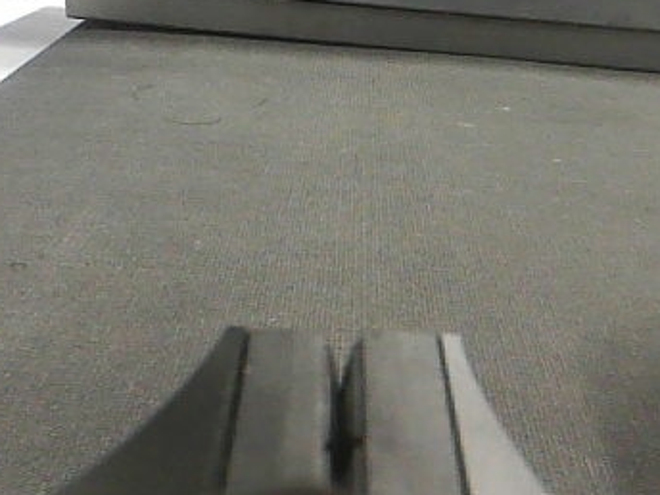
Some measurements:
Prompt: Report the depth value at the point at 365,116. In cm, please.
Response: 74.0 cm

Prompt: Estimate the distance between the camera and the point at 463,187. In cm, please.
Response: 61.1 cm

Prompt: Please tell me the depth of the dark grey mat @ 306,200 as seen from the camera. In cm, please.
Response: 56.7 cm

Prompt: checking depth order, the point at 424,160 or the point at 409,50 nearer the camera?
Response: the point at 424,160

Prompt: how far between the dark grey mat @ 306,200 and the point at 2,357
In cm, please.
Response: 22.8 cm

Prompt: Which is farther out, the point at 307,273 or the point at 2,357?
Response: the point at 307,273

